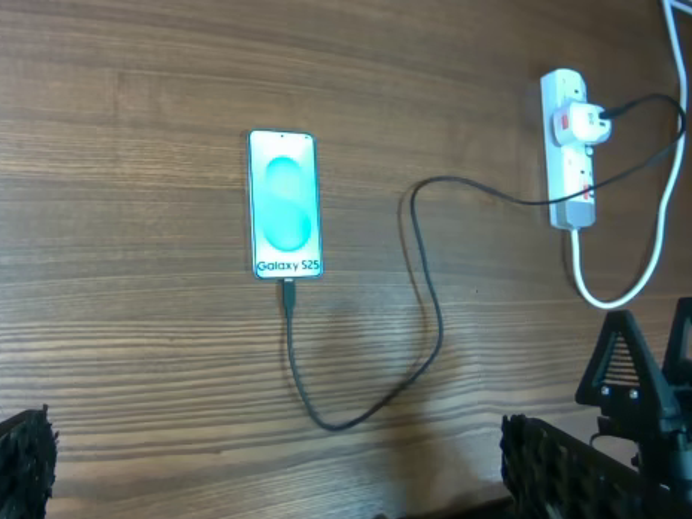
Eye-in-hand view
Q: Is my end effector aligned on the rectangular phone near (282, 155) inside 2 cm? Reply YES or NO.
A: NO
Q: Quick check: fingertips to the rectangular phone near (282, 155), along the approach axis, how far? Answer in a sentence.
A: The rectangular phone near (282, 155) lies ahead of the gripper tips, along the gripper axis, by 0.405 m.
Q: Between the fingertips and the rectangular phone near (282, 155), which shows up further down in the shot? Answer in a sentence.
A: The fingertips are further down in the shot.
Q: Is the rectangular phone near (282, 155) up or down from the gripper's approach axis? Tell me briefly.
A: It's down in the gripper's frame.
